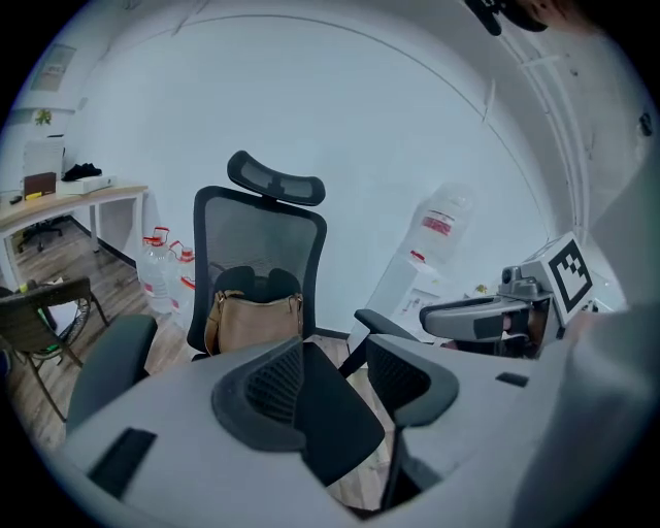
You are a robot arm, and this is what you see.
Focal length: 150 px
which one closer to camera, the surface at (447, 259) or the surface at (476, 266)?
surface at (447, 259)
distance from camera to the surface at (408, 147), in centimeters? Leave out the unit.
72.0
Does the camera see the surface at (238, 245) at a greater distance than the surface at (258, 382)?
Yep.
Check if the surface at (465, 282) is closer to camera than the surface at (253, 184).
Nope.
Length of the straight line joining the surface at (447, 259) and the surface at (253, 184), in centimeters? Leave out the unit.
102.1
